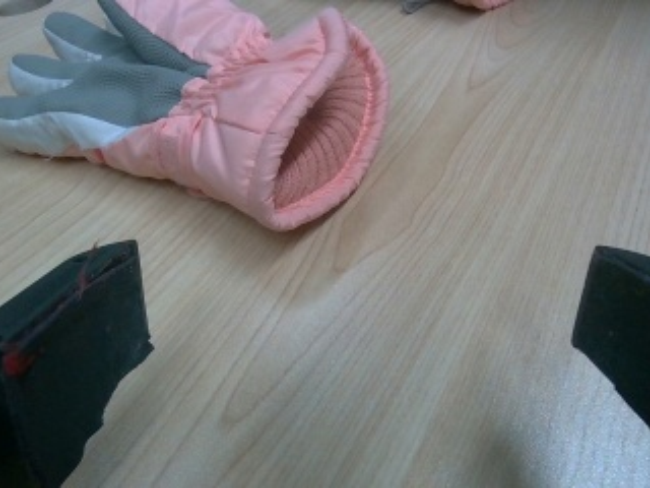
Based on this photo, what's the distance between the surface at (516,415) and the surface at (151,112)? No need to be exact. Approx. 16 cm
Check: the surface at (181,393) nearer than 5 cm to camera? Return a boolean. False
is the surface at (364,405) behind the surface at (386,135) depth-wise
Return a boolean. False
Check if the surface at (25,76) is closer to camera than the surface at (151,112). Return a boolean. False
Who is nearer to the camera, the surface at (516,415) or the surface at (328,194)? The surface at (516,415)
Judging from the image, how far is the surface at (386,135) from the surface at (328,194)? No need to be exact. Approx. 6 cm
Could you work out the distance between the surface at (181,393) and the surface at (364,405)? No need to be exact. Approx. 5 cm
